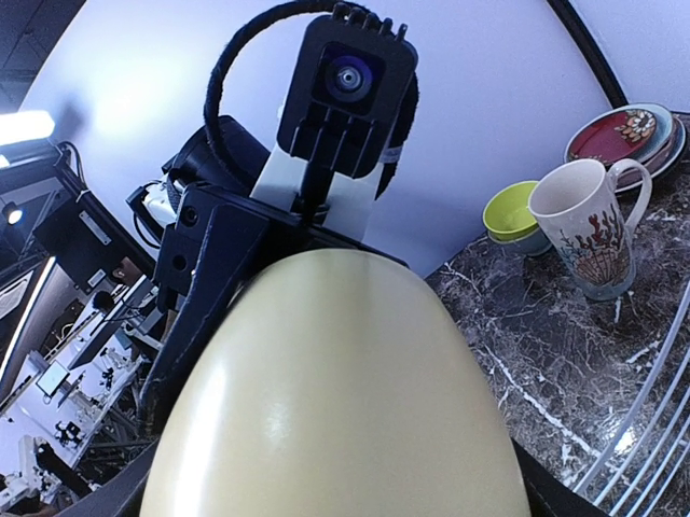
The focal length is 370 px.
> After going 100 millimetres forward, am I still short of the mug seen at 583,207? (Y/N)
Y
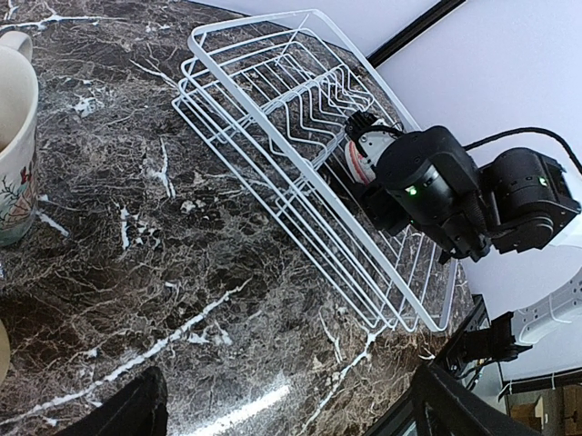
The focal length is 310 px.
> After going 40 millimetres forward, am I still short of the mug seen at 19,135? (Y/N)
Y
